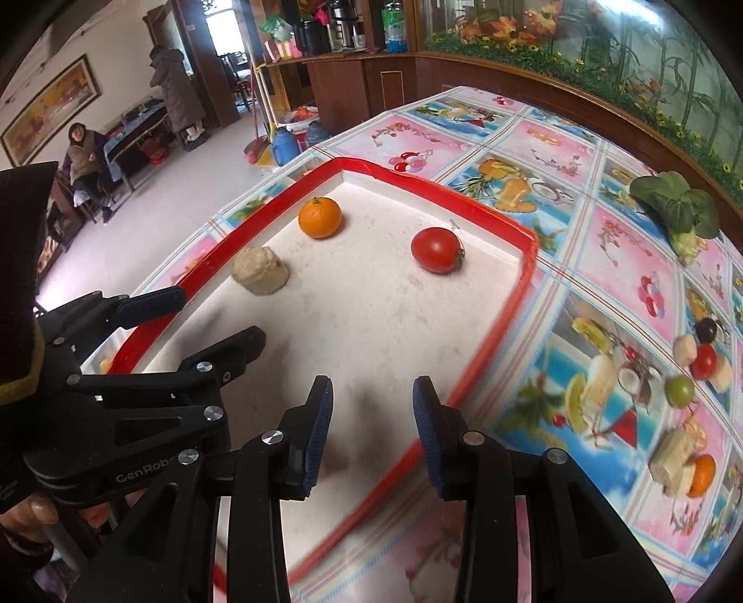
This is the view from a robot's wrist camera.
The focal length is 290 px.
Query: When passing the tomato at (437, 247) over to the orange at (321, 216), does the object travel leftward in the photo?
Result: yes
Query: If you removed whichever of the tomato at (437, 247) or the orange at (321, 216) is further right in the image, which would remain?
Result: the orange
